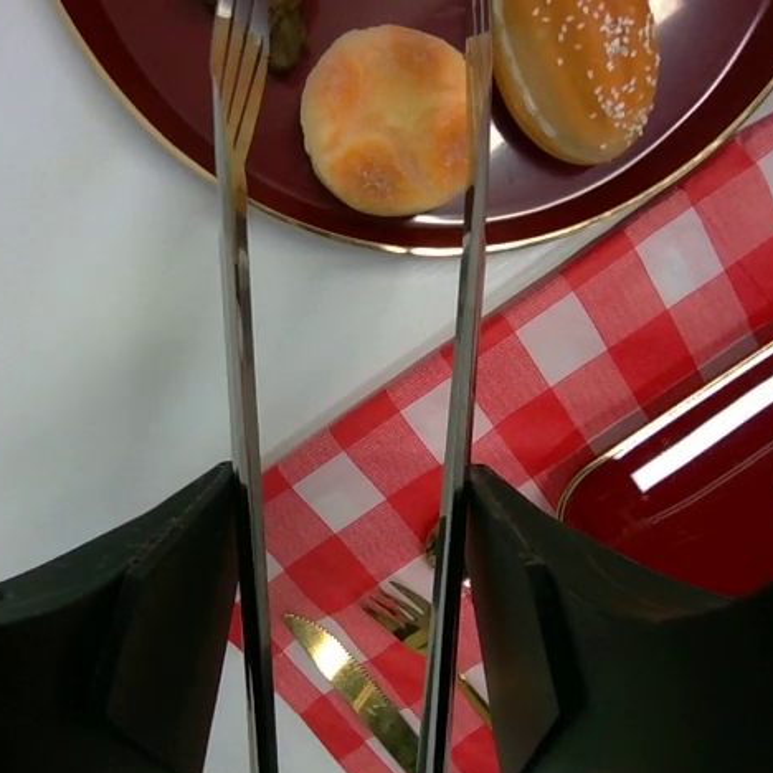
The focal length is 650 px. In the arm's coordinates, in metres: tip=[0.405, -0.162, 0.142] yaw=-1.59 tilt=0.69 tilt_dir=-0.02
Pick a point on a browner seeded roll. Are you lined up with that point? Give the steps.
Browner seeded roll: pixel (577, 70)
Where the gripper would land if lowered straight down: (362, 386)
Offset right in the image ~ 0.074 m
Offset up in the image ~ 0.112 m
Image right, in the arm's axes = (cos(yaw), sin(yaw)) = (cos(-1.59), sin(-1.59)) = (-0.019, -1.000)
Image up, in the arm's axes = (-sin(yaw), cos(yaw)) = (1.000, -0.019)
Move = offset right * image right + offset up * image up = 0.074 * (-0.019, -1.000) + 0.112 * (1.000, -0.019) = (0.111, -0.076) m
Goal = tip + move = (0.405, -0.162) + (0.111, -0.076) = (0.516, -0.238) m
Length of the move = sqrt(0.111**2 + (-0.076)**2) = 0.135 m
Lined up (within 0.02 m)? 0.135 >= 0.02, so no
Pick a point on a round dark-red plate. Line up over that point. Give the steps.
Round dark-red plate: pixel (159, 99)
Where the gripper would land if lowered straight down: (362, 386)
Offset right in the image ~ -0.075 m
Offset up in the image ~ 0.113 m
Image right, in the arm's axes = (cos(yaw), sin(yaw)) = (cos(-1.59), sin(-1.59)) = (-0.019, -1.000)
Image up, in the arm's axes = (-sin(yaw), cos(yaw)) = (1.000, -0.019)
Move = offset right * image right + offset up * image up = -0.075 * (-0.019, -1.000) + 0.113 * (1.000, -0.019) = (0.114, 0.073) m
Goal = tip + move = (0.405, -0.162) + (0.114, 0.073) = (0.519, -0.089) m
Length of the move = sqrt(0.114**2 + 0.073**2) = 0.135 m
Lined up before the move (within 0.02 m)? 0.135 >= 0.02, so no
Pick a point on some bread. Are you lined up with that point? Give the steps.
Bread: pixel (387, 119)
Where the gripper would land if lowered straight down: (362, 386)
Offset right in the image ~ 0.010 m
Offset up in the image ~ 0.098 m
Image right, in the arm's axes = (cos(yaw), sin(yaw)) = (cos(-1.59), sin(-1.59)) = (-0.019, -1.000)
Image up, in the arm's axes = (-sin(yaw), cos(yaw)) = (1.000, -0.019)
Move = offset right * image right + offset up * image up = 0.010 * (-0.019, -1.000) + 0.098 * (1.000, -0.019) = (0.098, -0.012) m
Goal = tip + move = (0.405, -0.162) + (0.098, -0.012) = (0.503, -0.174) m
Length of the move = sqrt(0.098**2 + (-0.012)**2) = 0.099 m
Lined up (within 0.02 m)? 0.099 >= 0.02, so no
